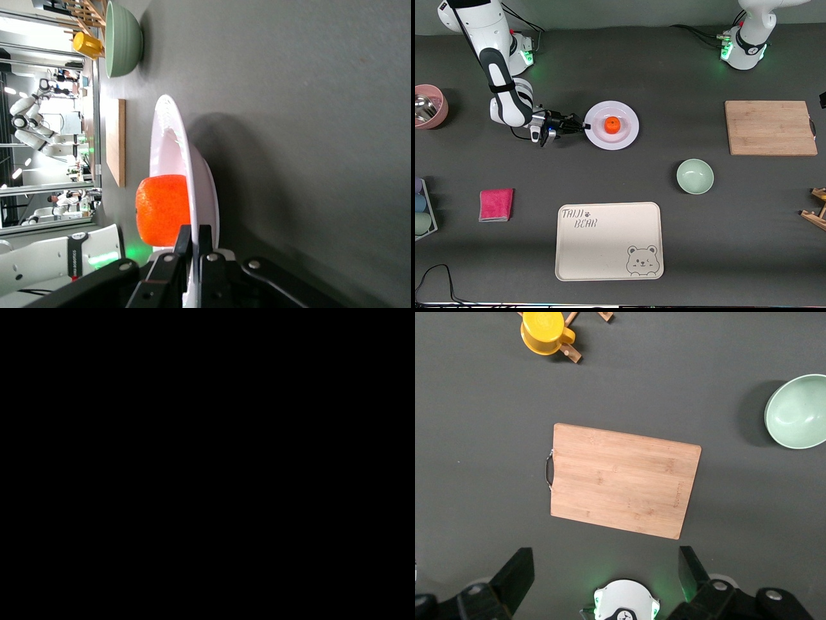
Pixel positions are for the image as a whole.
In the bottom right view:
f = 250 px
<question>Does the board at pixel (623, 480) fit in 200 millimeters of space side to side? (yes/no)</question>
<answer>No</answer>
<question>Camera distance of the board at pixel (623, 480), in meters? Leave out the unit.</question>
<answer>0.580</answer>
